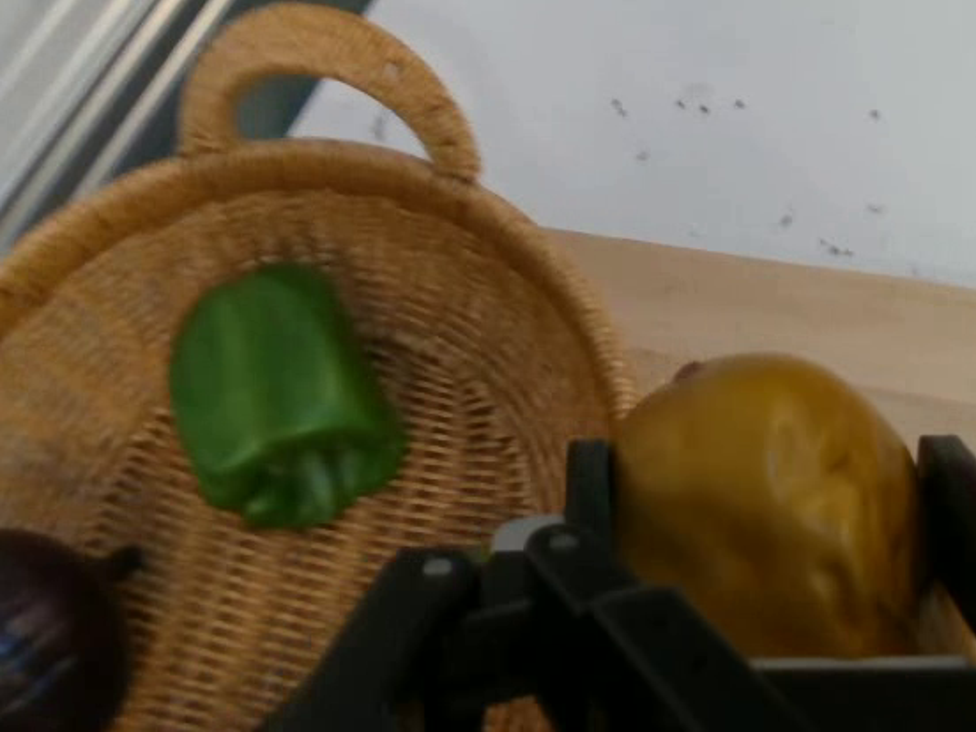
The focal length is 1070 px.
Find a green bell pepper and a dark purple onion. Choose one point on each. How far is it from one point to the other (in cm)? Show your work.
Green bell pepper: at (280, 395), depth: about 34.7 cm
Dark purple onion: at (45, 653), depth: about 32.7 cm
Difference across the image: about 10.1 cm
Depth difference = 34.7 - 32.7 = 2.0 cm
Distance = sqrt(difference across the image^2 + depth difference^2) = sqrt(10.1^2 + 2.0^2) = 10.3 cm
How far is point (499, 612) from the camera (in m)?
0.130
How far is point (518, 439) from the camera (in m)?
0.394
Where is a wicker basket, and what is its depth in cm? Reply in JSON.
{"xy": [480, 264], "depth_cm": 38.6}
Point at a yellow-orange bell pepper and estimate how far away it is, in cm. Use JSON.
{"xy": [770, 503], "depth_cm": 15.6}
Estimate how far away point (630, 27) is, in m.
0.496
